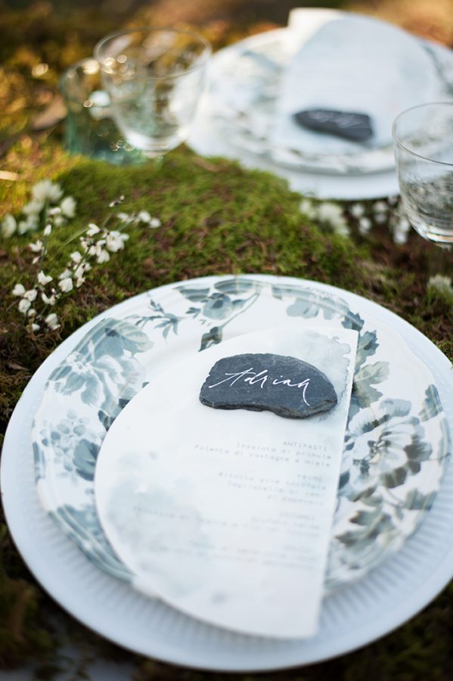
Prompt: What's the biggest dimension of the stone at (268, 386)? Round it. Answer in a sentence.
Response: The physical length of the stone at (268, 386) comes to roughly 0.08 m.

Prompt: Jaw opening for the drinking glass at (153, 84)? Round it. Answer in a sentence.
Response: The drinking glass at (153, 84) measures 0.08 m across.

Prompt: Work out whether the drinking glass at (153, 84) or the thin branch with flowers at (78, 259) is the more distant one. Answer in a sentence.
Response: Depth comparison of the drinking glass at (153, 84) and the thin branch with flowers at (78, 259): the farther is the drinking glass.

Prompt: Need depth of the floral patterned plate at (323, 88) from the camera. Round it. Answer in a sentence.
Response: Along the camera's viewing axis, the floral patterned plate at (323, 88) is 0.93 m out.

